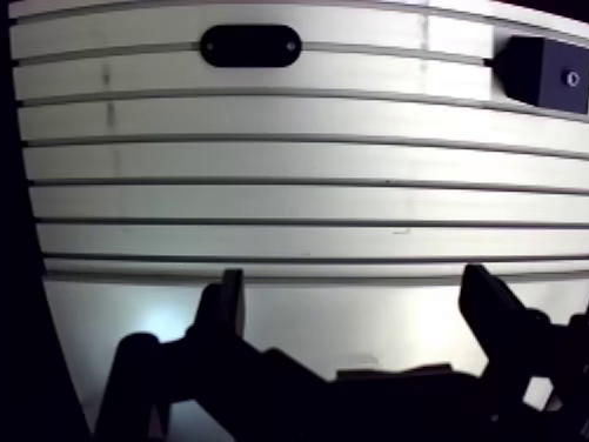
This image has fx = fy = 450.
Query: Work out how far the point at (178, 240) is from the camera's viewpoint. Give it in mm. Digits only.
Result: 525
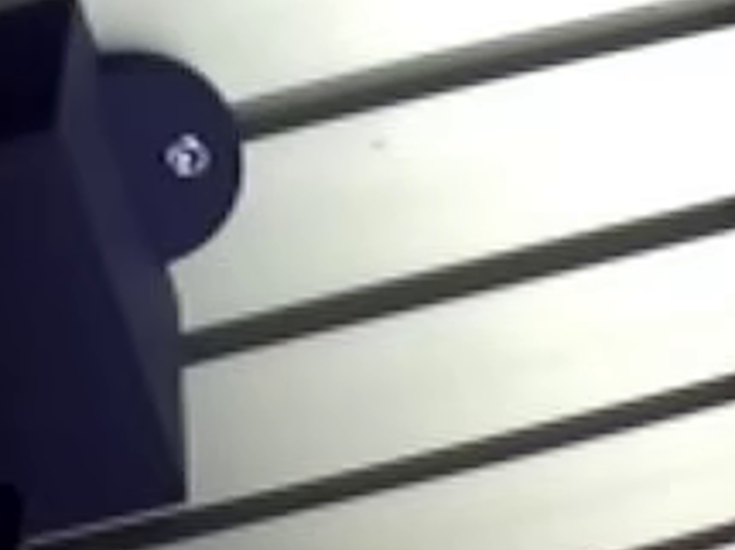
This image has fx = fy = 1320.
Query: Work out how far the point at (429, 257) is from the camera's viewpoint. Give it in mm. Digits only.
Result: 291
